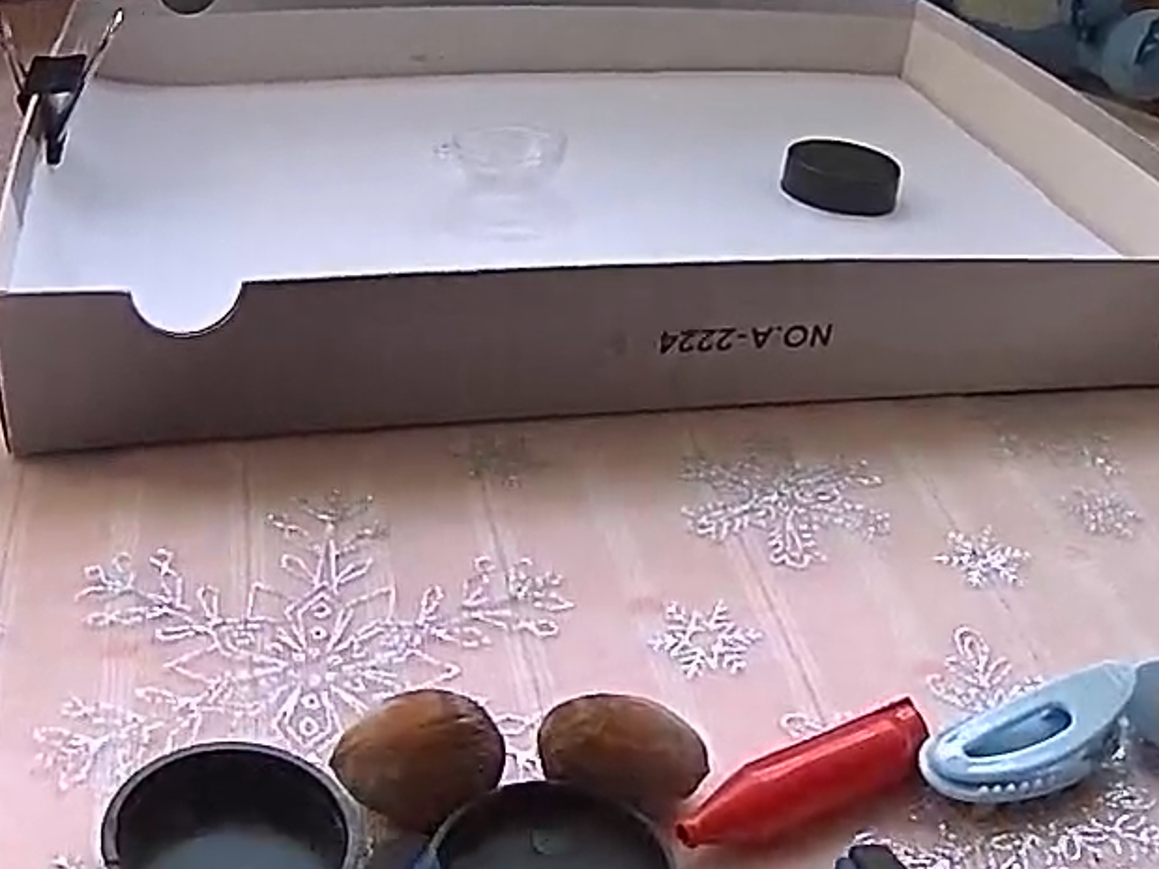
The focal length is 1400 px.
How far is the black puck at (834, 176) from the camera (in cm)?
39.3
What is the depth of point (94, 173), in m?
0.350
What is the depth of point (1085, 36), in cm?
51.8
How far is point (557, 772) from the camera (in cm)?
19.4
